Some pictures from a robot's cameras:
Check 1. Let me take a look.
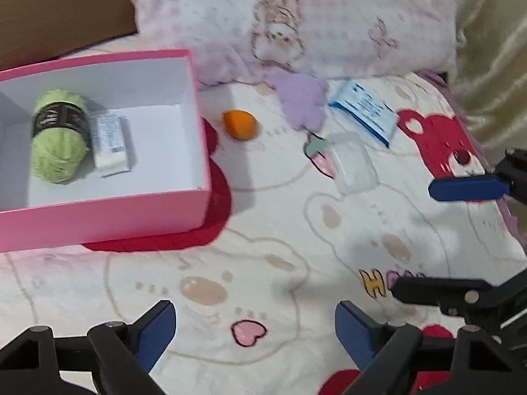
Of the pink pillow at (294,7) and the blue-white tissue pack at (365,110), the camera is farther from the blue-white tissue pack.
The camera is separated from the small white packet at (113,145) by 16.1in.
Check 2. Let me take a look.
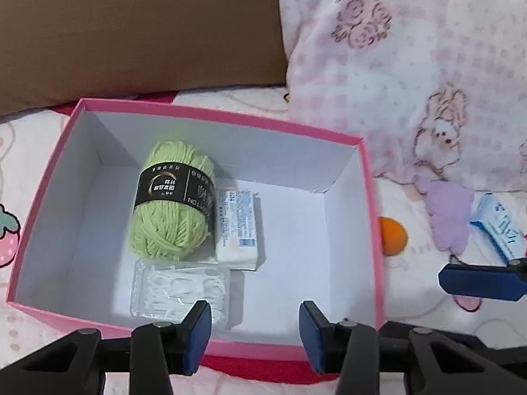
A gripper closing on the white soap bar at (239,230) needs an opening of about 1.6in.
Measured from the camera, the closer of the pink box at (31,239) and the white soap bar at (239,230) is the pink box.
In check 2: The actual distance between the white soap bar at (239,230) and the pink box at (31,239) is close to 7.9in.
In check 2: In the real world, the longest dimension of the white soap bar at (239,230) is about 3.4in.
